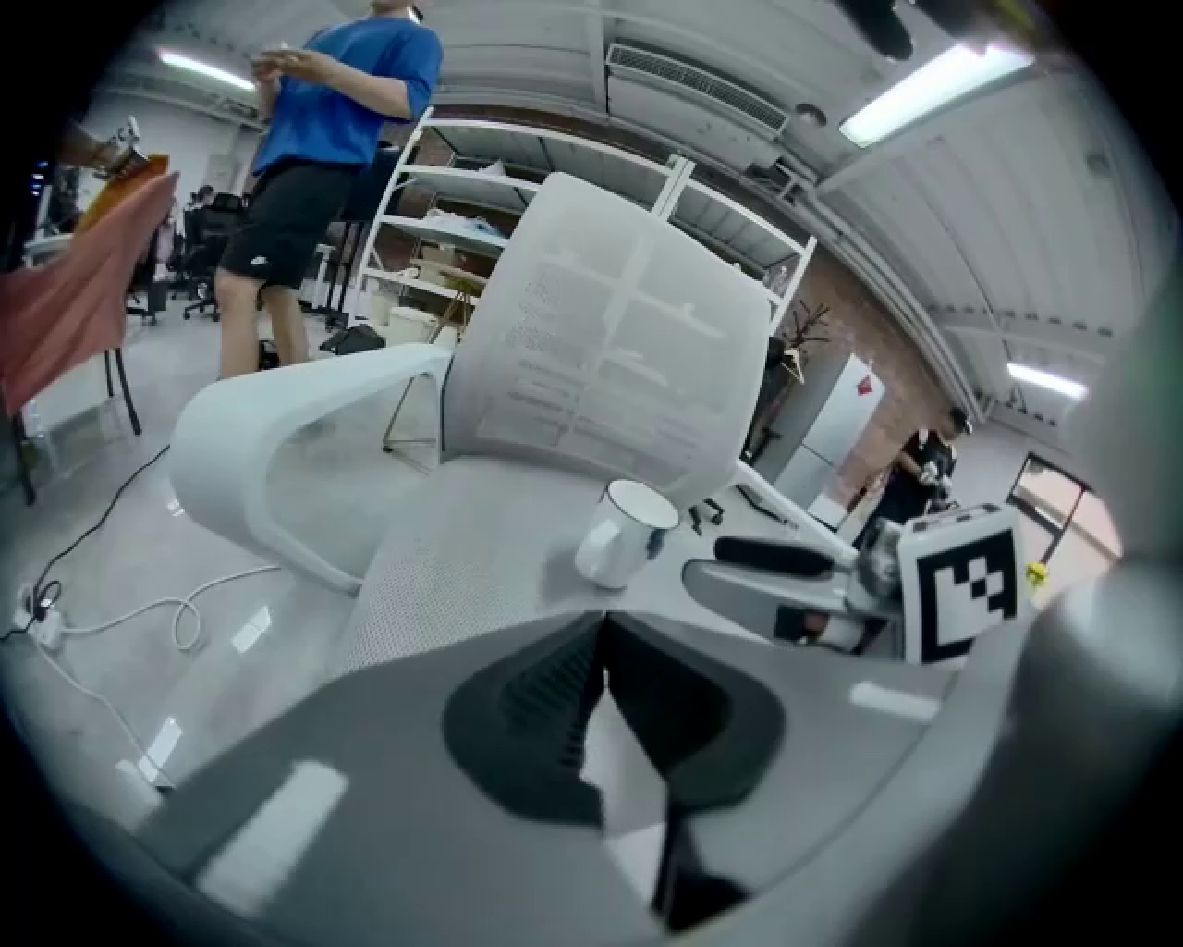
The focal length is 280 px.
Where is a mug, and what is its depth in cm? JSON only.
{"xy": [627, 535], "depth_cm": 22.2}
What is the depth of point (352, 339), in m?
1.430
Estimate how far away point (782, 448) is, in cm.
212.8
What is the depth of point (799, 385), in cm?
214.3
